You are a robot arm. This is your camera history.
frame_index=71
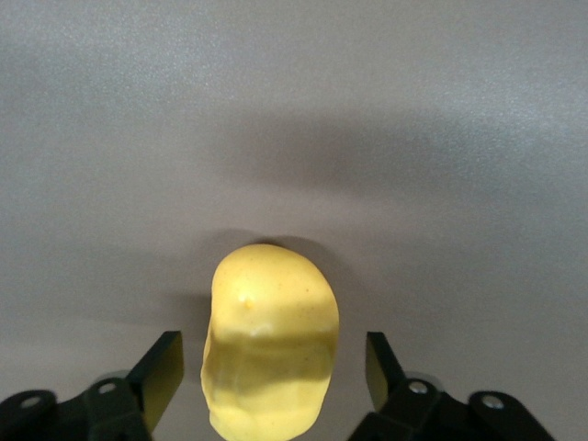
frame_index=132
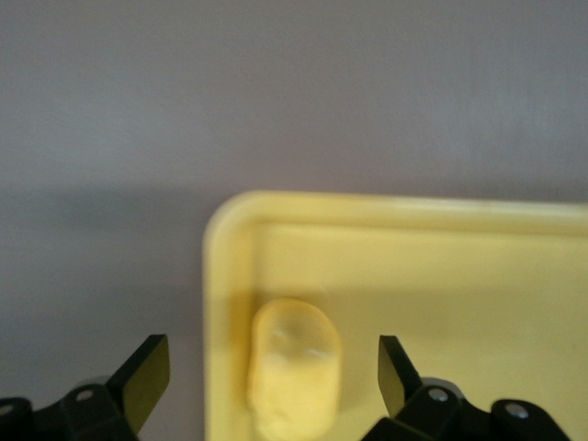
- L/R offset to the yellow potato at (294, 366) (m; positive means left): -0.009
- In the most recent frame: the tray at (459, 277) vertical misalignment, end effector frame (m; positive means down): -0.021
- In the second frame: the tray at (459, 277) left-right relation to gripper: right
